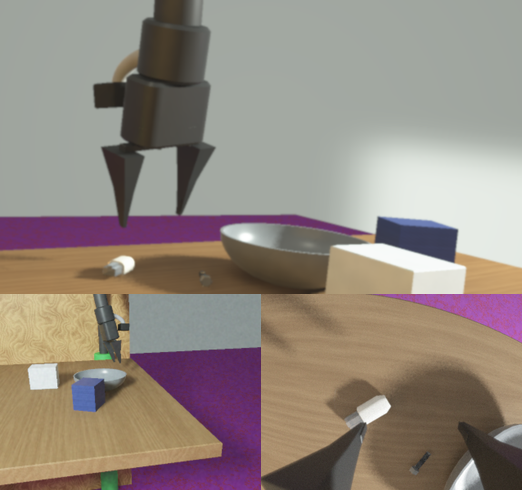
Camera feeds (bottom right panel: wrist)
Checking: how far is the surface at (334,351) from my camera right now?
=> 13.9 centimetres.
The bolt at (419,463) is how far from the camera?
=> 15.1 centimetres.
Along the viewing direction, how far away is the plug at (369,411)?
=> 13.4 centimetres.
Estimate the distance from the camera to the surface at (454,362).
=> 15.1 centimetres.
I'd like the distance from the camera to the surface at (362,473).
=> 15.4 centimetres.
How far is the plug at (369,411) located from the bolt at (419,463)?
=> 7.7 centimetres.
